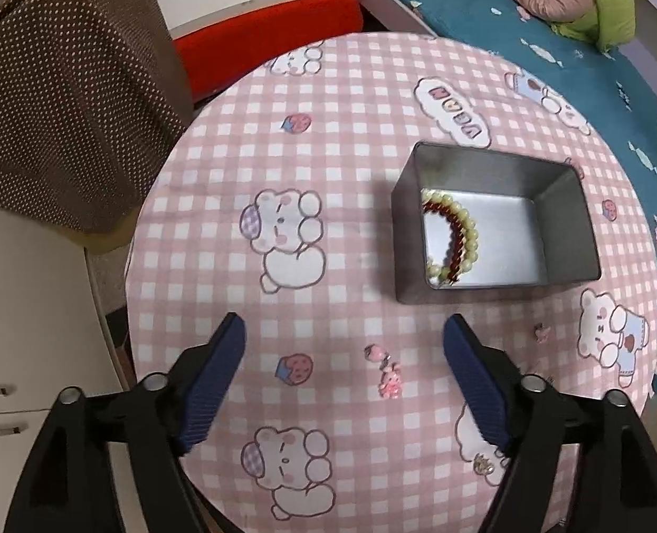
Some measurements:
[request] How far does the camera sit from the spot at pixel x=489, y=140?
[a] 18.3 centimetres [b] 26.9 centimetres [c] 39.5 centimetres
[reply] [b] 26.9 centimetres
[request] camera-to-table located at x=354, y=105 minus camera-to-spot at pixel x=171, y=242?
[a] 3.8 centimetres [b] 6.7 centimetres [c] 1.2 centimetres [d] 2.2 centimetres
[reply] [a] 3.8 centimetres
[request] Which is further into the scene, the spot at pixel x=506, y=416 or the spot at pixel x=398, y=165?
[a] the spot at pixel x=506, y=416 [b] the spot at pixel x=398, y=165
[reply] [b] the spot at pixel x=398, y=165
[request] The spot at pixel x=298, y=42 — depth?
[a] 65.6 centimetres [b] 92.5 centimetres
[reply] [b] 92.5 centimetres
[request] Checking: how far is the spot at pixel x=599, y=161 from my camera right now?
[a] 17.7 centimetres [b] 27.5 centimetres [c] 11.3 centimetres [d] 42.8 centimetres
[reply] [b] 27.5 centimetres
